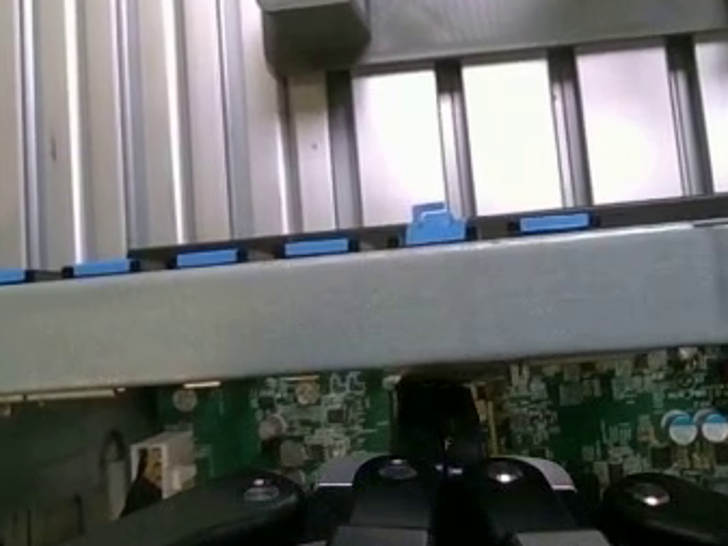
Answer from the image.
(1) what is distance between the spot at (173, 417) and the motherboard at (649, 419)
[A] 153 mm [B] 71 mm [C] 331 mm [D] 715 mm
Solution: [A] 153 mm
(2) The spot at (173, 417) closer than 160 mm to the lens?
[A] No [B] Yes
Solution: [A] No
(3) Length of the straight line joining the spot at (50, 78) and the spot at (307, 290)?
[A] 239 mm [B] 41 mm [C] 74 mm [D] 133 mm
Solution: [A] 239 mm
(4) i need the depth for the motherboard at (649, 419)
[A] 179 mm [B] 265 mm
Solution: [B] 265 mm
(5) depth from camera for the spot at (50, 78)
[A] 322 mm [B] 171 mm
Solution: [A] 322 mm
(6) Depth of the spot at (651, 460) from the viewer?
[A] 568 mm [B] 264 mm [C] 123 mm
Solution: [B] 264 mm
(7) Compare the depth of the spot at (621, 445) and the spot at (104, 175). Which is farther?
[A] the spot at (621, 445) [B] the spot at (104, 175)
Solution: [B] the spot at (104, 175)
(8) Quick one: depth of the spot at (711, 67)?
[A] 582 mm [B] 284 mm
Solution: [B] 284 mm
